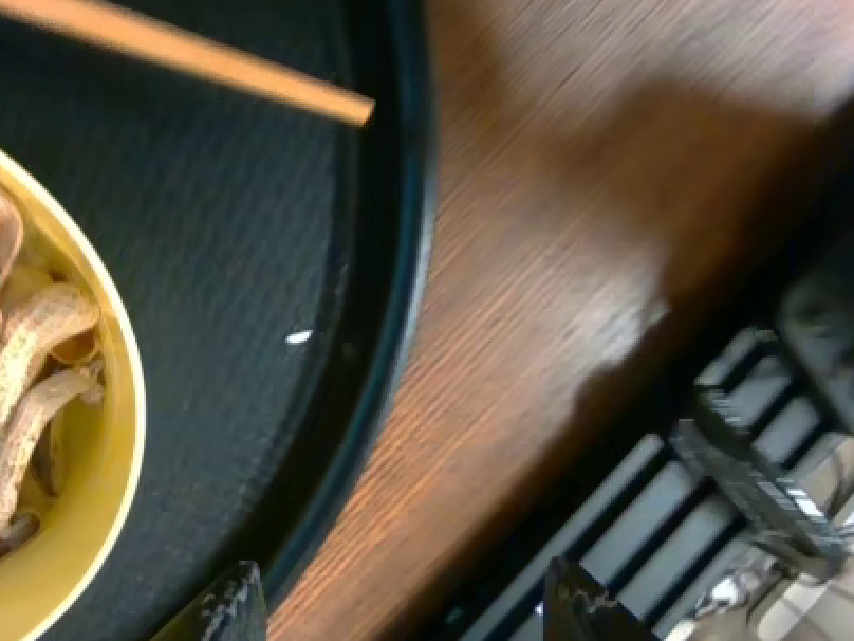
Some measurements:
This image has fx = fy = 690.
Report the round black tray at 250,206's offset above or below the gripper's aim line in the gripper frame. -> Up: 27 millimetres
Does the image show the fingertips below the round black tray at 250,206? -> Yes
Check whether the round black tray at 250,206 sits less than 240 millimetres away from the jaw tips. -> Yes
